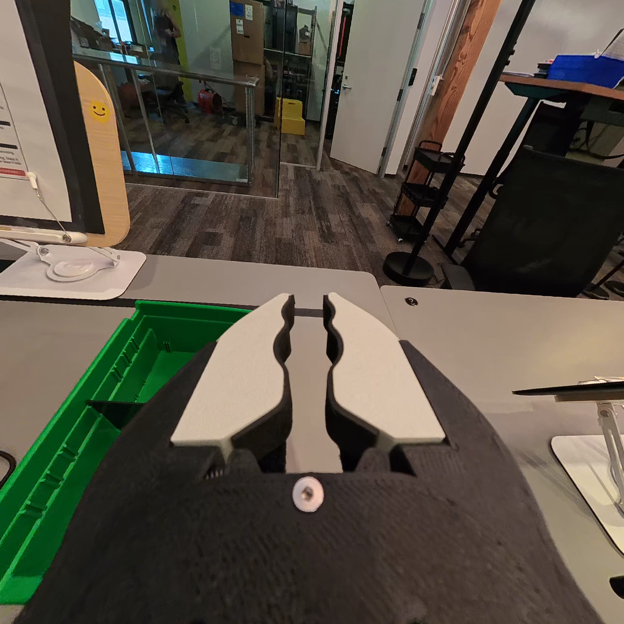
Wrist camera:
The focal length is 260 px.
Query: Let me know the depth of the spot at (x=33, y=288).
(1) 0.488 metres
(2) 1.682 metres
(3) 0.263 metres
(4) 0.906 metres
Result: 1
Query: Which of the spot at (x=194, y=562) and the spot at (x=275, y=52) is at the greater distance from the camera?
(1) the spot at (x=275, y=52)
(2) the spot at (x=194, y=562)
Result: 1
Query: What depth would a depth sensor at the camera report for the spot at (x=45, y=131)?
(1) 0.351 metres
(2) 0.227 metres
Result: 1
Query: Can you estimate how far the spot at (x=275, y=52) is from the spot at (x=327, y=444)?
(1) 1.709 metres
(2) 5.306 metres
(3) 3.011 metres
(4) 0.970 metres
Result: 2
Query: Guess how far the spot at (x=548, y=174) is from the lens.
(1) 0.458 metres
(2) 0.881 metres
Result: 2
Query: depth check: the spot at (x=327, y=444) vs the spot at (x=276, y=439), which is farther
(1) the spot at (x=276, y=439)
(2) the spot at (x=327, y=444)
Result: 2
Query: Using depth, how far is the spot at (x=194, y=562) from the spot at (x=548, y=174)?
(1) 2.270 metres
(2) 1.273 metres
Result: 2
